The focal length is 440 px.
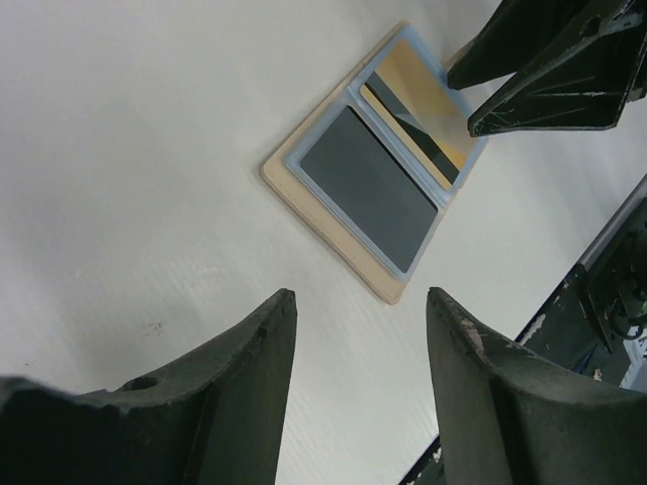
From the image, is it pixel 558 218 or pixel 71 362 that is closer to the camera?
pixel 71 362

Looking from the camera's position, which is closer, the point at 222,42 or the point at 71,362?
the point at 71,362

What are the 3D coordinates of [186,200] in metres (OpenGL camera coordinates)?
(-0.059, 0.018, -0.196)

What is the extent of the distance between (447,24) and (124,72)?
225 mm

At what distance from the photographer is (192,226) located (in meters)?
0.196

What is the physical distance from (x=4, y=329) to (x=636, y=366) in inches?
18.49

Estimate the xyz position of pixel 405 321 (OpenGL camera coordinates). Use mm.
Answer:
(48, -46, -250)

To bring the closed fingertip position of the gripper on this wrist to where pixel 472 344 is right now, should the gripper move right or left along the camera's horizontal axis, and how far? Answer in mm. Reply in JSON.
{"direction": "right", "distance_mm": 19}

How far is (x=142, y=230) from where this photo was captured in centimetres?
18.5

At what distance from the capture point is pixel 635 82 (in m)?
0.217

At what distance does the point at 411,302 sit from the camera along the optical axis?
0.254 meters

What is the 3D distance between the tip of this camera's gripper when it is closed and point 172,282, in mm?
85

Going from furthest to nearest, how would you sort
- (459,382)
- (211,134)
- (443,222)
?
(443,222)
(211,134)
(459,382)

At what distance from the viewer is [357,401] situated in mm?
226

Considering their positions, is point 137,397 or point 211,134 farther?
point 211,134

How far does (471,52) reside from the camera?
258mm

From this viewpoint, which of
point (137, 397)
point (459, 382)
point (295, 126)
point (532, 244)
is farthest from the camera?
point (532, 244)

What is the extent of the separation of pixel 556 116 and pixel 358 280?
0.146 m

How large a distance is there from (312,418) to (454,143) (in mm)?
188

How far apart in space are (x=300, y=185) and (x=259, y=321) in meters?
0.123

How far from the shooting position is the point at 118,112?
18.7 cm

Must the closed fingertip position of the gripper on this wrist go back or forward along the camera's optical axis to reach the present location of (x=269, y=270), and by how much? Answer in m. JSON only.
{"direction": "forward", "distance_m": 0.063}

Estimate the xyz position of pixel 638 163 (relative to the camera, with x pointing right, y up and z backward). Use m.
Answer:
(0.350, 0.089, -0.452)

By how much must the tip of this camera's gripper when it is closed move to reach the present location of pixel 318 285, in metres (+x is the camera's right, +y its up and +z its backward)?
(-0.015, -0.003, -0.075)

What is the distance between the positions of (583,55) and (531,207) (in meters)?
0.145

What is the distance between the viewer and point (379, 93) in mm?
253

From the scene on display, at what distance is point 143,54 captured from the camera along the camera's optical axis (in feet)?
0.640
